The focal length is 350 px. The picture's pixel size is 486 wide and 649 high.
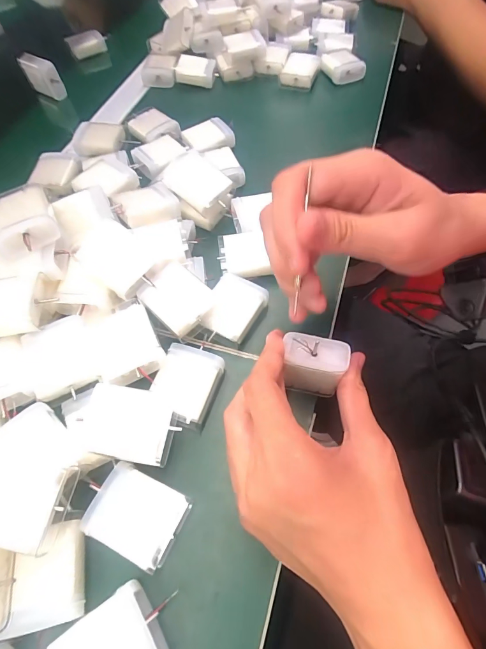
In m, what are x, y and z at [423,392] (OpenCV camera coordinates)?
(0.208, 0.078, 0.407)

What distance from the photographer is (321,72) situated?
449 mm

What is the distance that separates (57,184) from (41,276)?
0.510 ft

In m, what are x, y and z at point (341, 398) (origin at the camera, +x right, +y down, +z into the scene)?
(0.060, 0.045, 0.215)

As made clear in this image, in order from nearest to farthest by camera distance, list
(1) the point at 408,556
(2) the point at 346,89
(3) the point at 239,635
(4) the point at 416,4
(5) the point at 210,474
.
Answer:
1. (1) the point at 408,556
2. (3) the point at 239,635
3. (5) the point at 210,474
4. (2) the point at 346,89
5. (4) the point at 416,4

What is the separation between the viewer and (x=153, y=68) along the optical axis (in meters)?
0.46

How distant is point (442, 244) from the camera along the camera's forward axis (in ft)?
0.64

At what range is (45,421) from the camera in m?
0.21

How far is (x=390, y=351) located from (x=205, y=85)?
419mm

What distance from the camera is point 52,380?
0.759ft

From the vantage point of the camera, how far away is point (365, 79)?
450 millimetres

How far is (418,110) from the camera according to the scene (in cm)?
59.4

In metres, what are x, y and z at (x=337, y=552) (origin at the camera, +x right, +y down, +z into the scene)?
(0.042, 0.103, 0.160)

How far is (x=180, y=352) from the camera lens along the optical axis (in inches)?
9.91

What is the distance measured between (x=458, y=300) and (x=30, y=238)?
1.011ft

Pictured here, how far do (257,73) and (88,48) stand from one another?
0.28 meters

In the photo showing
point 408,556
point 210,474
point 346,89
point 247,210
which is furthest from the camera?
point 346,89

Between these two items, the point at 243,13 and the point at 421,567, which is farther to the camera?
the point at 243,13

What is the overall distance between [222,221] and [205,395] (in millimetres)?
172

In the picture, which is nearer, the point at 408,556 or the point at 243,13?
the point at 408,556

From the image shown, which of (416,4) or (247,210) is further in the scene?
(416,4)

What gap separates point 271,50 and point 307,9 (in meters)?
0.11

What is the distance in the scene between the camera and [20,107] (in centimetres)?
98.7
